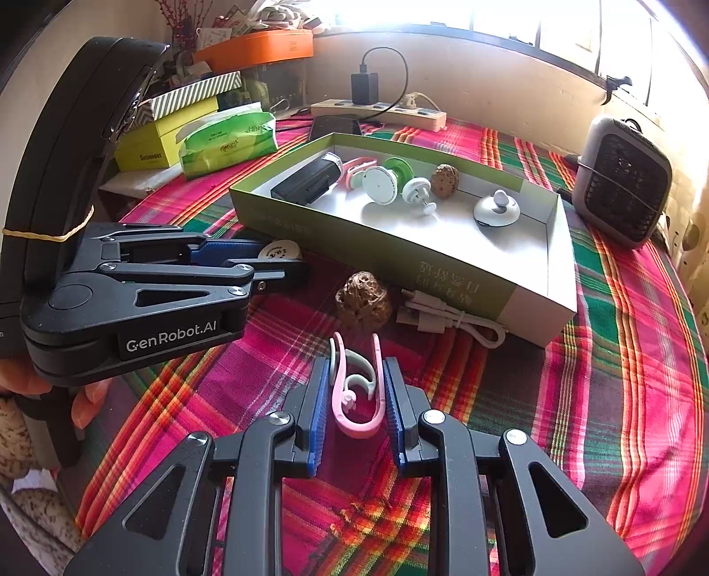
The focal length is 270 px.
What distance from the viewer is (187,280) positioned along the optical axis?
9.0cm

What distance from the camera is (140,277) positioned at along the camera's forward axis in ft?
0.254

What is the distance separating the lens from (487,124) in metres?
0.443

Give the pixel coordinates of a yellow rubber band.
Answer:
(57, 238)

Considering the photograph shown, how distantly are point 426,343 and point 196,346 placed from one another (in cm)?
10.9

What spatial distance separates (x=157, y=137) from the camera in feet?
1.008

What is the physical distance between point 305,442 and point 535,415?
11.4cm

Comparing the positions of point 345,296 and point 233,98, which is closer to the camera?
point 345,296

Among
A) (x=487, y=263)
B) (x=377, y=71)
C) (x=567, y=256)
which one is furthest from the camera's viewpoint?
(x=377, y=71)

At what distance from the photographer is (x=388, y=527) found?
8.1cm

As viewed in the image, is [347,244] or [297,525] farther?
[347,244]

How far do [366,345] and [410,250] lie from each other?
5.4 centimetres

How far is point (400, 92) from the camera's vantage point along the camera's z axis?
0.478 meters

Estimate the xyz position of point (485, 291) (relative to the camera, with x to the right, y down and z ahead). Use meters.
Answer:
(0.067, -0.003, 0.127)

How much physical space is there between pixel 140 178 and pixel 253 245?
42.3 centimetres

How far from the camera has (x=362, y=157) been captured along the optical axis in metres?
0.263

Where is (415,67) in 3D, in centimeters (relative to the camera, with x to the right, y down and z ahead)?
(13.5, -49.5, 42.0)

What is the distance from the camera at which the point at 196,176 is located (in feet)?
0.953
